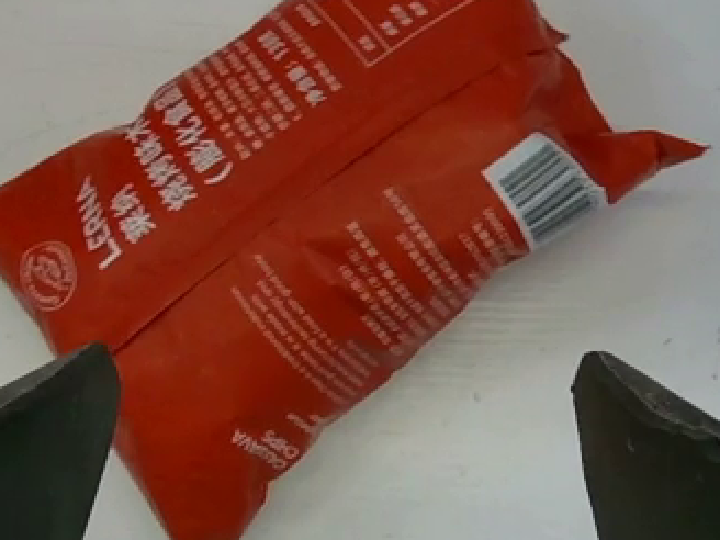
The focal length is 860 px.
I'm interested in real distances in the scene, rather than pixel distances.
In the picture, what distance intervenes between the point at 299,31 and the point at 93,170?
9.5 cm

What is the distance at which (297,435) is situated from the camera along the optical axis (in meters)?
0.313

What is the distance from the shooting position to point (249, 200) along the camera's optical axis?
0.977ft

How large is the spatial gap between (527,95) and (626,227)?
0.377 ft

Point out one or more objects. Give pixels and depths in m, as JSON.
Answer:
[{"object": "chip bag", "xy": [315, 218], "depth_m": 0.292}]

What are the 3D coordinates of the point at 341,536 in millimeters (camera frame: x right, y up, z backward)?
(-8, -113, -365)

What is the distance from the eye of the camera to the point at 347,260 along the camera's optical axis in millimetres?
290

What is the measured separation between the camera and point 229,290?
296mm

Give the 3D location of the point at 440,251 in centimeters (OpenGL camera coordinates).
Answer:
(2.7, 0.6, -29.1)

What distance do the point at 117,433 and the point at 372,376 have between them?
95mm

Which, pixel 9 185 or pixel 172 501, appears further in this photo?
pixel 9 185

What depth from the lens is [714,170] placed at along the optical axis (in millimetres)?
389

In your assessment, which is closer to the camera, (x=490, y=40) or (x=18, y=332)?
(x=490, y=40)

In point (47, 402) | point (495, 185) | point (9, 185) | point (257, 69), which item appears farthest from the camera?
point (9, 185)

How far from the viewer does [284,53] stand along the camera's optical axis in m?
0.310

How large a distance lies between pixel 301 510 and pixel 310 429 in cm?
6.9

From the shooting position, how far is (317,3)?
31.8 cm

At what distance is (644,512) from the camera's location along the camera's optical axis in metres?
0.112
